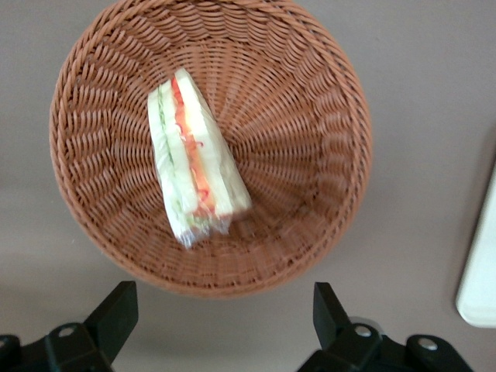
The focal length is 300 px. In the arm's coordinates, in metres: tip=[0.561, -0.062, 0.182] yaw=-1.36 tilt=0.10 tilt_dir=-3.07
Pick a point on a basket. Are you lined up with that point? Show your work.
Basket: pixel (276, 80)
Spot straight below the gripper: (240, 193)
Error right in the picture ≈ 0.039 m
Error up in the picture ≈ 0.120 m
Picture right, in the arm's axes = (cos(yaw), sin(yaw)) = (cos(-1.36), sin(-1.36)) = (0.209, -0.978)
Picture up, in the arm's axes = (-sin(yaw), cos(yaw)) = (0.978, 0.209)
Move = error right × picture right + error up × picture up = 0.039 × (0.209, -0.978) + 0.120 × (0.978, 0.209) = (0.126, -0.013) m
Goal = tip + move = (0.561, -0.062) + (0.126, -0.013) = (0.687, -0.075) m
Length of the move = √(0.126² + (-0.013)²) = 0.127 m
Lined up (within 0.02 m)? 0.127 ≥ 0.02, so no
